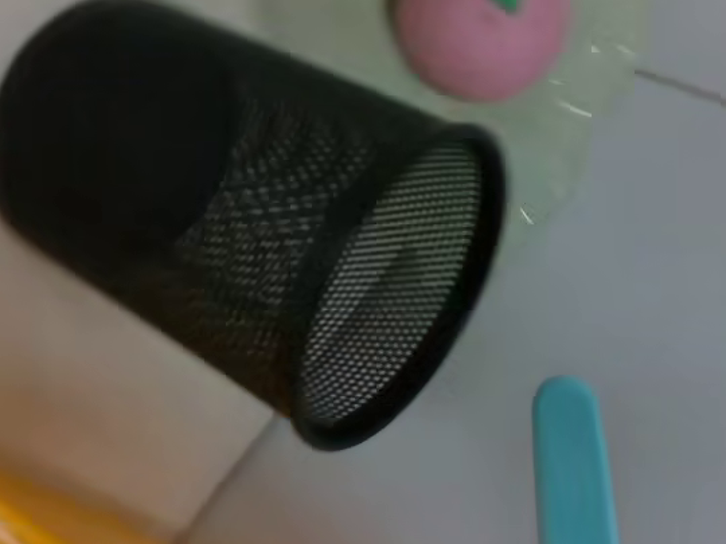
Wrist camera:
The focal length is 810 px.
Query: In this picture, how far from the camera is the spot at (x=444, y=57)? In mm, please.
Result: approx. 294 millimetres
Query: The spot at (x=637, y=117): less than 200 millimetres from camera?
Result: no
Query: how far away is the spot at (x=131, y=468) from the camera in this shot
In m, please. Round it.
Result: approx. 0.32 metres
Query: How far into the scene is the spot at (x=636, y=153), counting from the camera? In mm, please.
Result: approx. 433 millimetres
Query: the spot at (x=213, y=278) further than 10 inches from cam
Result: no
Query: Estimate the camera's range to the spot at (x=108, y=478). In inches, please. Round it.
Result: approx. 12 inches
